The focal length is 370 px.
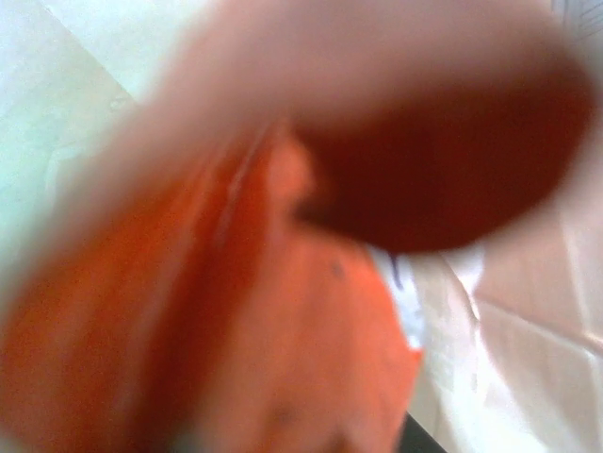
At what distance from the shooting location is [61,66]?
22.5cm

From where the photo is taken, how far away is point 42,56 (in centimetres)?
22.2
